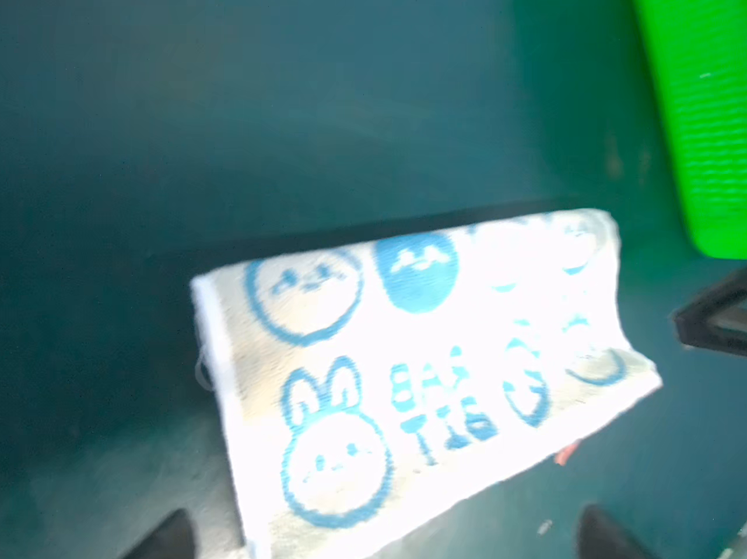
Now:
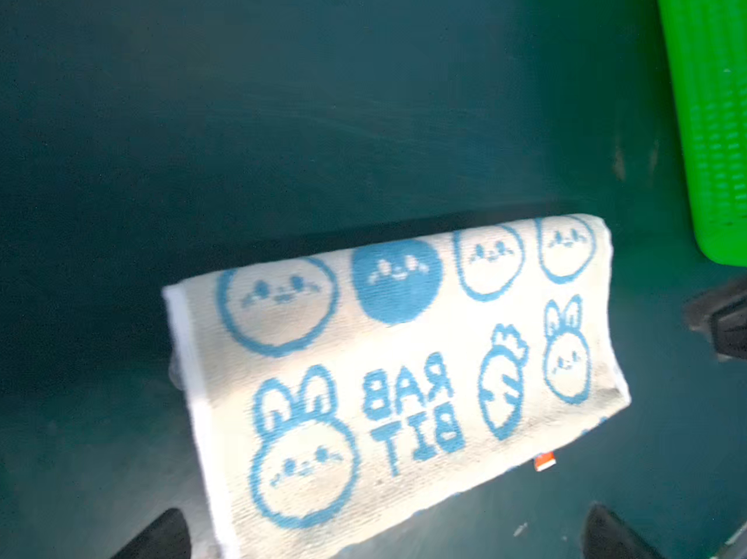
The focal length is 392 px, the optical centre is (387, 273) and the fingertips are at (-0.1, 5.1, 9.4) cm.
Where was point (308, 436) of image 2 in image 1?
[337, 429]
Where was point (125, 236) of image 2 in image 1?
[147, 233]
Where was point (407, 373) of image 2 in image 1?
[430, 365]
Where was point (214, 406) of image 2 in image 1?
[243, 398]
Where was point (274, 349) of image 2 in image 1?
[302, 338]
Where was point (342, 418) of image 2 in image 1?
[369, 411]
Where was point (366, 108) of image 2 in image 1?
[376, 107]
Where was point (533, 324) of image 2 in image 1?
[548, 316]
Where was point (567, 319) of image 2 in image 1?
[580, 310]
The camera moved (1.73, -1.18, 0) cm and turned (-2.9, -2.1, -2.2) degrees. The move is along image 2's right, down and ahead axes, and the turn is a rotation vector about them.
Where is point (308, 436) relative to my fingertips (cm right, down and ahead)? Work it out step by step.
In image 1: (337, 429)
Lens distortion: small
Corrected for the turn = (337, 429) rotated by (2.9, 2.1, 2.2) degrees = (347, 404)
Shift in x = 347 - 308 = 39 px
Pixels from centre = 347 - 387 = -40 px
Depth = (focal length * move right - pixels from centre * move ahead) / shift = (392 * 1.73 - (-40) * 0) / 39 = (678.16 - 0) / 39 = 678.16 / 39 = 17.4 cm
Right of the camera ~ -3.5 cm
Down from the camera ~ 6.8 cm
Offset = (right, down, depth) - fingertips = (-3.5, 6.8, 17.4) - (-0.1, 5.1, 9.4) = (-3.4, 1.7, 8.0) cm
Would closing now pinch that exact spot? no
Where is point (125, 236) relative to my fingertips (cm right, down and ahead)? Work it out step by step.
In image 1: (147, 233)
Lens distortion: small
Corrected for the turn = (147, 233) rotated by (2.9, 2.1, 2.2) degrees = (167, 205)
Shift in x = 167 - 125 = 42 px
Pixels from centre = 167 - 387 = -220 px
Depth = (focal length * move right - pixels from centre * move ahead) / shift = (392 * 1.73 - (-220) * 0) / 42 = (678.16 - 0) / 42 = 678.16 / 42 = 16.1 cm
Right of the camera = (x - centre x) * depth / focal length = (125 - 387) * 16.1 / 392 = -10.8 cm
Down from the camera = (y - centre y) * depth / focal length = (236 - 273) * 16.1 / 392 = -1.5 cm
Offset = (right, down, depth) - fingertips = (-10.8, -1.5, 16.1) - (-0.1, 5.1, 9.4) = (-10.7, -6.6, 6.7) cm
Would closing now pinch that exact spot? no
